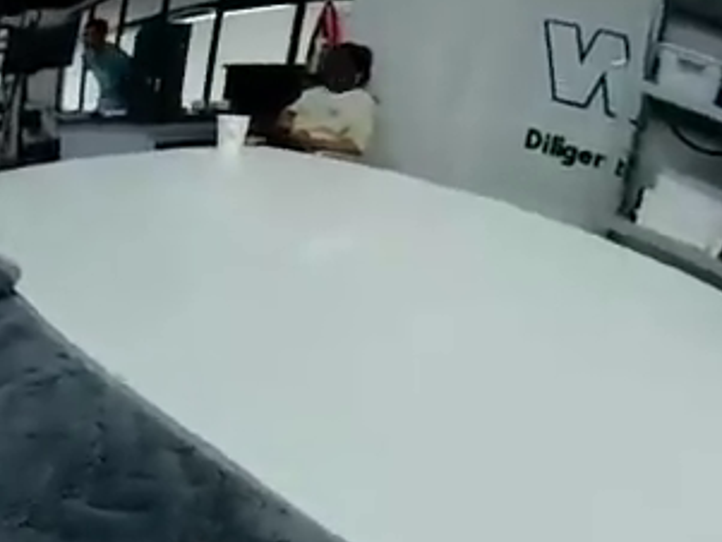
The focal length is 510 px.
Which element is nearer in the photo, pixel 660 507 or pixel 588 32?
pixel 660 507

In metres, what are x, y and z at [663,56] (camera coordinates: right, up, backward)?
(1.200, 0.982, -1.707)

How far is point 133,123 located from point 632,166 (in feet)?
8.245

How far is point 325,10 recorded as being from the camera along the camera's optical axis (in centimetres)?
274.3

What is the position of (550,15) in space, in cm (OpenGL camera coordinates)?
(96.9, 144.5, -236.2)

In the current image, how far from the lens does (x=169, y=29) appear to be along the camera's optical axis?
8.690 ft

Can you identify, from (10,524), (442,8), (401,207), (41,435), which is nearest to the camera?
(10,524)

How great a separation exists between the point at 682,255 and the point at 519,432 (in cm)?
192.3

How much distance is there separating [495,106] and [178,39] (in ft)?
6.033

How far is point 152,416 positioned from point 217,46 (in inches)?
198.83

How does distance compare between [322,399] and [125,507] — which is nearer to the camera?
[125,507]

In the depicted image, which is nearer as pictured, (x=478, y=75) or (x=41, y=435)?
(x=41, y=435)

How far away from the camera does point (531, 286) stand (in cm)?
42.9

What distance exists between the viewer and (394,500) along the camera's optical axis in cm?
15.5

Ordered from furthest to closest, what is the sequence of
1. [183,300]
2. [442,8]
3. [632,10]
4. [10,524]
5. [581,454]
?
[442,8] > [632,10] > [183,300] > [581,454] > [10,524]

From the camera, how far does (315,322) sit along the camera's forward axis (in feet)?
0.927

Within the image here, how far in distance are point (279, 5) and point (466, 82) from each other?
2255 millimetres

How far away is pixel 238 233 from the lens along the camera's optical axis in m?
0.439

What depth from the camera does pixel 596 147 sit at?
2376mm

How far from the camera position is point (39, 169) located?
2.581 feet

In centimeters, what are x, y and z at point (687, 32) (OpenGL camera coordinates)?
(151.6, 129.2, -190.8)

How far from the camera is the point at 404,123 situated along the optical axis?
285.0 centimetres

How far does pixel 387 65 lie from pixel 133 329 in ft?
9.464
